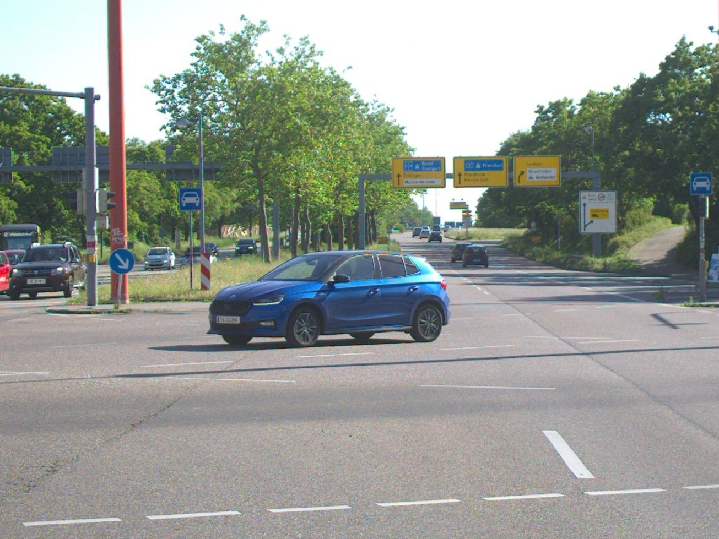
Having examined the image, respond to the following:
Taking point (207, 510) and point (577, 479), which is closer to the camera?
point (207, 510)

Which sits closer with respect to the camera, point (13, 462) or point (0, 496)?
point (0, 496)

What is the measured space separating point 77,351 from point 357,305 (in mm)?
4314

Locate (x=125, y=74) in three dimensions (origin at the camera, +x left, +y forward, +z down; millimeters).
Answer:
(5934, 47972, -4926)

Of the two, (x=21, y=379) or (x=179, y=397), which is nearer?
(x=179, y=397)

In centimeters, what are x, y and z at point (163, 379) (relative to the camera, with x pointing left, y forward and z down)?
(220, 2118, 122)

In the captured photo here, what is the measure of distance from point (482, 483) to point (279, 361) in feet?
40.5

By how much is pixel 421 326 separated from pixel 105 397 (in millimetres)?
10848

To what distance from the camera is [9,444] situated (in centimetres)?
1461

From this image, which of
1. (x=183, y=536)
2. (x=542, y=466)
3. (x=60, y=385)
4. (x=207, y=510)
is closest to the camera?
(x=183, y=536)

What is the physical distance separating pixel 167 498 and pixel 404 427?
15.1 ft

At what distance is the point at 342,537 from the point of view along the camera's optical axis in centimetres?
1019

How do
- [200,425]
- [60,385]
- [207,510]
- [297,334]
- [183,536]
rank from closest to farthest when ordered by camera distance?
[183,536], [207,510], [200,425], [60,385], [297,334]

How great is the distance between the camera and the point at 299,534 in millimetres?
10261

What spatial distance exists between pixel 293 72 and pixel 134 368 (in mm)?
57290

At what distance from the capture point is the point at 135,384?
66.8 ft

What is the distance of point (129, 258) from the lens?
4355cm

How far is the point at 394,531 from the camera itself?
10.3 meters

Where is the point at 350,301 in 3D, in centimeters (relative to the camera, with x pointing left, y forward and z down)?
(14, 2838, 48)

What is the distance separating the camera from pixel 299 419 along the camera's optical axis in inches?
656

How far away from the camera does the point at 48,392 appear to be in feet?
63.9

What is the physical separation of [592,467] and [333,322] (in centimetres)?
1504

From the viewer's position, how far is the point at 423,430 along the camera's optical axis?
51.4ft
